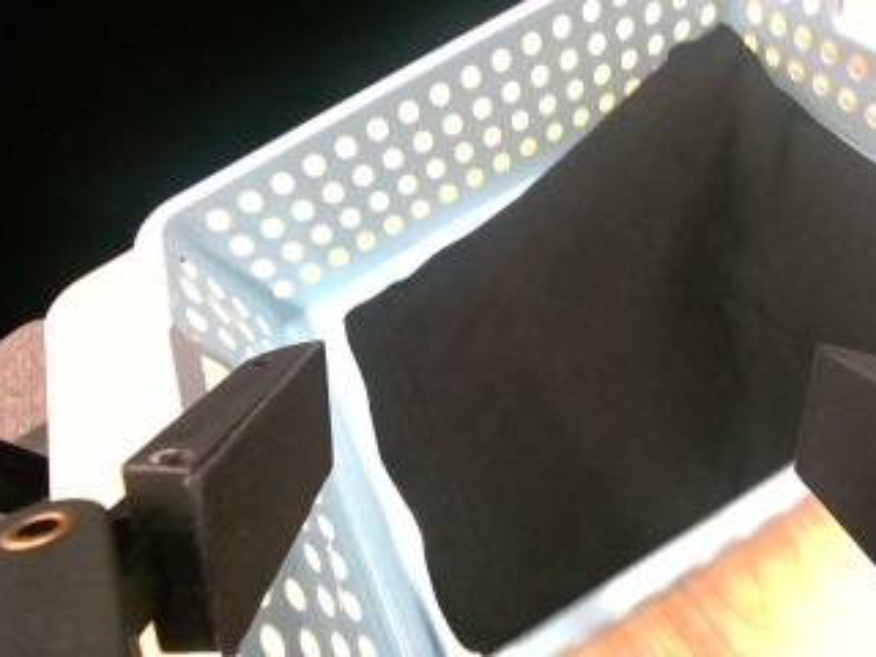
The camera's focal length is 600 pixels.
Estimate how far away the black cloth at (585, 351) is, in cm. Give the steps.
Real size ≈ 22.2 cm
Opposite edges: (393, 477), (872, 164)
Size in pixels = √((872 − 393)² + (477 − 164)²) = 572 px
Distance = focal length × real size / size in pixels = 600 × 22.2 / 572 = 23.3 cm
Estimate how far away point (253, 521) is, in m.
0.075
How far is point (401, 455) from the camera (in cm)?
22.4
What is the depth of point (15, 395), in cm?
133.7
